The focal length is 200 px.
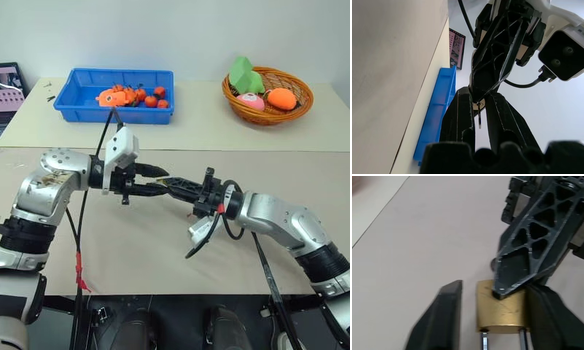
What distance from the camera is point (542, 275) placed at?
0.089 metres

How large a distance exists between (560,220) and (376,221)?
318 millimetres

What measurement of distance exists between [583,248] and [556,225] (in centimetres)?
4.1

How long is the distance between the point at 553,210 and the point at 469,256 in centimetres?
18.9

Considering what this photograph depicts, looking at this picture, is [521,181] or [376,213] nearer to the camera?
[521,181]

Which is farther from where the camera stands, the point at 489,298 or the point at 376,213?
the point at 376,213

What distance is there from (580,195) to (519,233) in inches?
1.56

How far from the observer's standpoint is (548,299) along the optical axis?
0.256 feet

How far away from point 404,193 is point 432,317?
386mm

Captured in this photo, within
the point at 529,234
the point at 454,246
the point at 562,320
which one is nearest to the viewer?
the point at 562,320

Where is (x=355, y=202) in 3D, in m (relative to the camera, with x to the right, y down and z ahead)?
(-0.206, -0.112, 0.383)

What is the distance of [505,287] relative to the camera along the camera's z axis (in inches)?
3.38

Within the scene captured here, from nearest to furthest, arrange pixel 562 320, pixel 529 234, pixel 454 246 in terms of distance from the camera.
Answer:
pixel 562 320 → pixel 529 234 → pixel 454 246

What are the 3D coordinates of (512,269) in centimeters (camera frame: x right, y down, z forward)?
(1.9, 0.3, 8.9)

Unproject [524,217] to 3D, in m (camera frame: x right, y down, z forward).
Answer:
(0.027, -0.021, 0.096)

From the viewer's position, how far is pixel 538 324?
0.080 metres

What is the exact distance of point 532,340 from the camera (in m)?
0.088

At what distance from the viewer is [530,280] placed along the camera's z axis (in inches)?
3.43

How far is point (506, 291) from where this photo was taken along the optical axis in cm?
8.5

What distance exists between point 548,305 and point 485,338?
1.19 inches

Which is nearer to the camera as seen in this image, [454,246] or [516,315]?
[516,315]

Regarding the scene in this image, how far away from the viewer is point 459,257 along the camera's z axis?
11.02 inches

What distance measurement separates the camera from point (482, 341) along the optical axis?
86 millimetres
